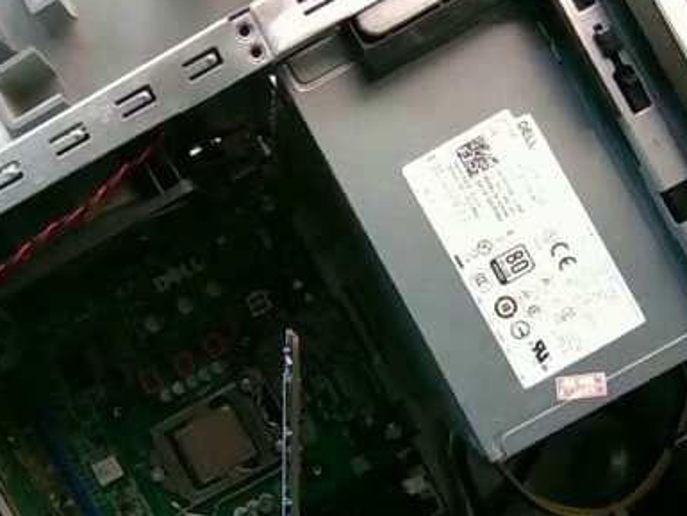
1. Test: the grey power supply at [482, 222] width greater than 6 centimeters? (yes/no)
yes
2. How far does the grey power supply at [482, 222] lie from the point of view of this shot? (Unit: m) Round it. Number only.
0.21
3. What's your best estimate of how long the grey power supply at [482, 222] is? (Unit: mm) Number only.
119
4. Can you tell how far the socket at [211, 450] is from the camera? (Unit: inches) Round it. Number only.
14
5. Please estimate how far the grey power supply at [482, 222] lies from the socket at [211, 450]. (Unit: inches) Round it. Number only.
8
